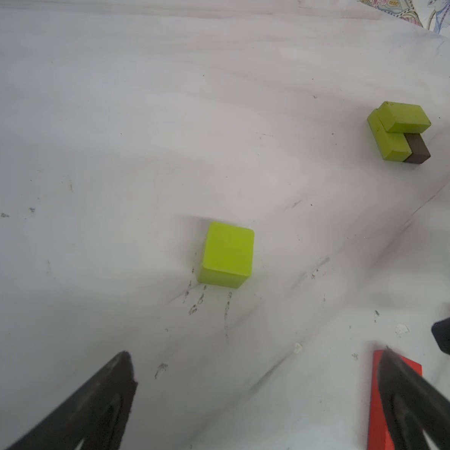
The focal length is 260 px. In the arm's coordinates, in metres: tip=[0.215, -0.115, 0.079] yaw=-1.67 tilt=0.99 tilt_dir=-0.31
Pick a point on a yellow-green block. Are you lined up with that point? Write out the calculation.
Yellow-green block: at (226, 269)
Spot straight below the gripper: (217, 368)
Offset right in the image ~ -0.004 m
Offset up in the image ~ 0.048 m
Image right, in the arm's axes = (cos(yaw), sin(yaw)) = (cos(-1.67), sin(-1.67)) = (-0.099, -0.995)
Image up, in the arm's axes = (-sin(yaw), cos(yaw)) = (0.995, -0.099)
Move = offset right * image right + offset up * image up = -0.004 * (-0.099, -0.995) + 0.048 * (0.995, -0.099) = (0.048, -0.001) m
Goal = tip + move = (0.215, -0.115) + (0.048, -0.001) = (0.263, -0.116) m
Distance to move = sqrt(0.048**2 + (-0.001)**2) = 0.048 m
Lined up (within 0.02 m)? 0.048 >= 0.02, so no
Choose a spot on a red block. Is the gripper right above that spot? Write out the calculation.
Red block: at (378, 431)
Spot straight below the gripper: (217, 368)
Offset right in the image ~ 0.104 m
Offset up in the image ~ -0.035 m
Image right, in the arm's axes = (cos(yaw), sin(yaw)) = (cos(-1.67), sin(-1.67)) = (-0.099, -0.995)
Image up, in the arm's axes = (-sin(yaw), cos(yaw)) = (0.995, -0.099)
Move = offset right * image right + offset up * image up = 0.104 * (-0.099, -0.995) + (-0.035) * (0.995, -0.099) = (-0.045, -0.100) m
Goal = tip + move = (0.215, -0.115) + (-0.045, -0.100) = (0.170, -0.215) m
Distance to move = sqrt((-0.045)**2 + (-0.100)**2) = 0.110 m
Lined up (within 0.02 m)? 0.110 >= 0.02, so no
